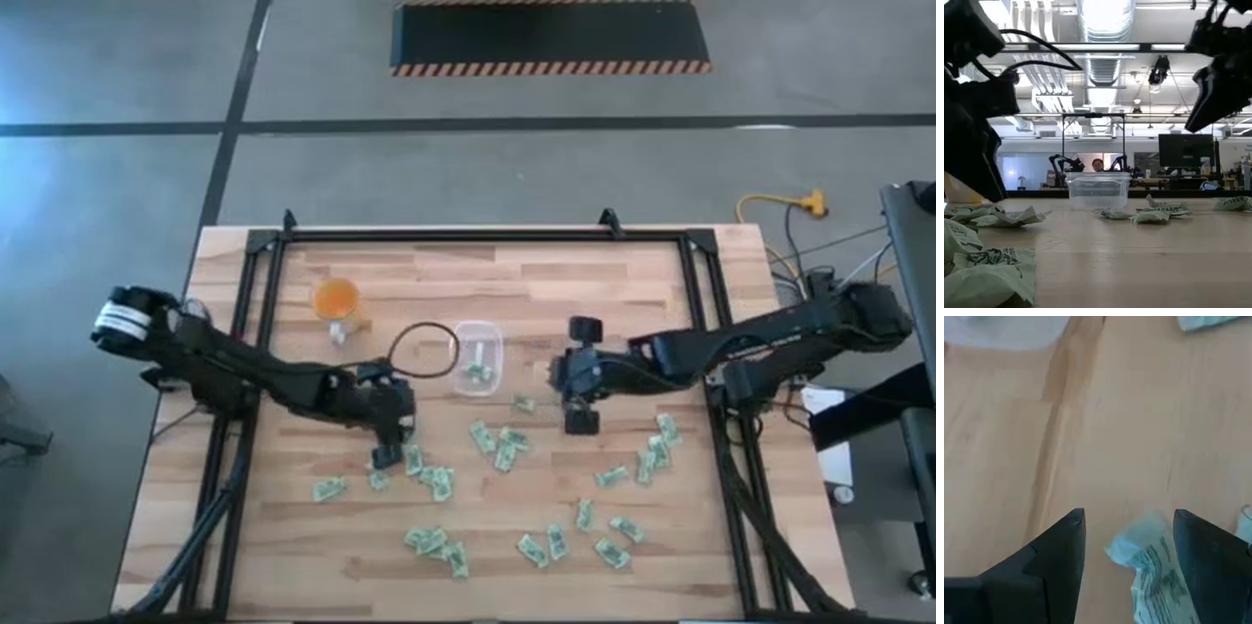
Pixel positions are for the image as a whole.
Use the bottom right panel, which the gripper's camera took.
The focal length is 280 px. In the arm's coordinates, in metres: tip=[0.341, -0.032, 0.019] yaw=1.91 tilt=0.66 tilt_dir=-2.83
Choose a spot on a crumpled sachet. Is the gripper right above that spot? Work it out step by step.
Crumpled sachet: pixel (1150, 564)
Going straight down, the gripper lands at: (1128, 525)
Error right in the picture ≈ 0.008 m
Error up in the picture ≈ -0.017 m
Picture right, in the arm's axes = (cos(yaw), sin(yaw)) = (cos(1.91), sin(1.91)) = (-0.333, 0.943)
Picture up, in the arm's axes = (-sin(yaw), cos(yaw)) = (-0.943, -0.333)
Move = error right * picture right + error up * picture up = 0.008 * (-0.333, 0.943) + (-0.017) * (-0.943, -0.333) = (0.013, 0.013) m
New position = tip + move = (0.341, -0.032) + (0.013, 0.013) = (0.354, -0.019) m
Length of the move = sqrt(0.013^2 + 0.013^2) = 0.018 m
Lined up (within 0.02 m)? 0.018 < 0.02, so yes
